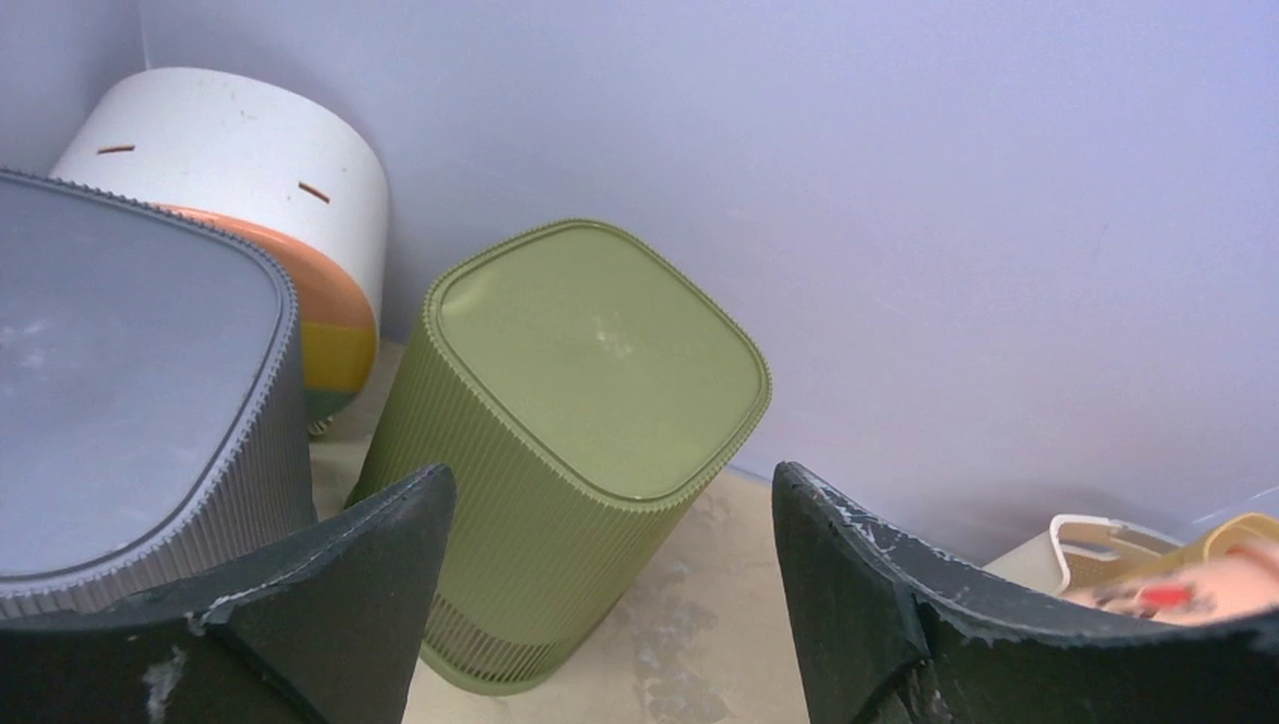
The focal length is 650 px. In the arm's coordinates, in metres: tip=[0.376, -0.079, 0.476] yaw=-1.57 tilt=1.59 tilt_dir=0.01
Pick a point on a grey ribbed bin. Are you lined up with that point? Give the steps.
Grey ribbed bin: pixel (157, 466)
Spot straight below the gripper: (461, 684)
Error right in the picture ≈ -0.137 m
Error up in the picture ≈ 0.064 m
Picture right, in the arm's axes = (cos(yaw), sin(yaw)) = (cos(-1.57), sin(-1.57)) = (0.001, -1.000)
Picture up, in the arm's axes = (-sin(yaw), cos(yaw)) = (1.000, 0.001)
Move = error right · picture right + error up · picture up = -0.137 · (0.001, -1.000) + 0.064 · (1.000, 0.001) = (0.064, 0.137) m
Goal = tip + move = (0.376, -0.079) + (0.064, 0.137) = (0.440, 0.058) m
Distance to move = √(0.064² + 0.137²) = 0.151 m
Lined up (within 0.02 m)? 0.151 ≥ 0.02, so no
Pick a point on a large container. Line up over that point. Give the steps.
Large container: pixel (584, 391)
Spot straight below the gripper: (461, 684)
Error right in the picture ≈ 0.039 m
Error up in the picture ≈ 0.166 m
Picture right, in the arm's axes = (cos(yaw), sin(yaw)) = (cos(-1.57), sin(-1.57)) = (0.001, -1.000)
Picture up, in the arm's axes = (-sin(yaw), cos(yaw)) = (1.000, 0.001)
Move = error right · picture right + error up · picture up = 0.039 · (0.001, -1.000) + 0.166 · (1.000, 0.001) = (0.166, -0.039) m
Goal = tip + move = (0.376, -0.079) + (0.166, -0.039) = (0.542, -0.118) m
Distance to move = √(0.166² + (-0.039)²) = 0.171 m
Lined up already (within 0.02 m)? 0.171 ≥ 0.02, so no
